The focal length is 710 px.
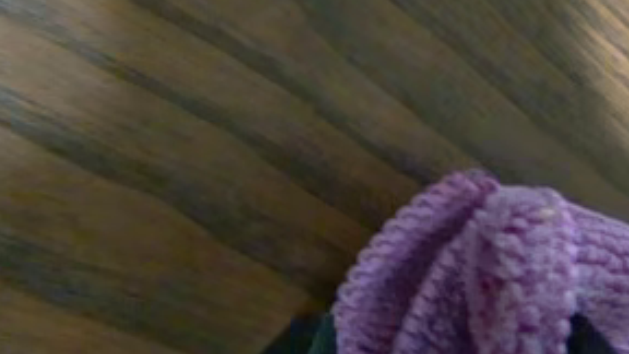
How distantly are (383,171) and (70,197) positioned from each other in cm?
4.6

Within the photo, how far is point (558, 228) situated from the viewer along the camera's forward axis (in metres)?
0.09

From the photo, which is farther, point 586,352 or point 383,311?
point 383,311

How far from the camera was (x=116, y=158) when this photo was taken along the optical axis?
0.325ft

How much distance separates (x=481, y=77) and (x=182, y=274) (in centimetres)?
5.8

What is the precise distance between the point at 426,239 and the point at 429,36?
34 mm

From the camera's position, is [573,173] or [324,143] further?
[573,173]

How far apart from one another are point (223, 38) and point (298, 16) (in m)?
0.01

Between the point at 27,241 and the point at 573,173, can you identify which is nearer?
the point at 27,241

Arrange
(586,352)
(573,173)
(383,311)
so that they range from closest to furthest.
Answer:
(586,352), (383,311), (573,173)

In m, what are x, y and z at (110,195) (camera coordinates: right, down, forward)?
(-0.026, 0.002, 0.100)

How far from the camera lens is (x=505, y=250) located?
0.09 metres

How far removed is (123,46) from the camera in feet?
0.32

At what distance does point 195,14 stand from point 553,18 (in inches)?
2.60

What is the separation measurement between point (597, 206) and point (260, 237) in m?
0.07

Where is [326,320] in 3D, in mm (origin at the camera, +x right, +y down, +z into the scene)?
(2, 19, 97)

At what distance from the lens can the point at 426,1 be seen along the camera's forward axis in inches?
4.48

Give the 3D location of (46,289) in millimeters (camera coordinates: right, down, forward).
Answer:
(-33, 14, 99)

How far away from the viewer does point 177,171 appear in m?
0.10

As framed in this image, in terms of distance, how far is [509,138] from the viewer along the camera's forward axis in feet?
0.41

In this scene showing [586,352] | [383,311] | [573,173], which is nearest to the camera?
[586,352]

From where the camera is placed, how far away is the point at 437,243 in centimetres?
10.6

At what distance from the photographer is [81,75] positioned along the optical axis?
95 millimetres
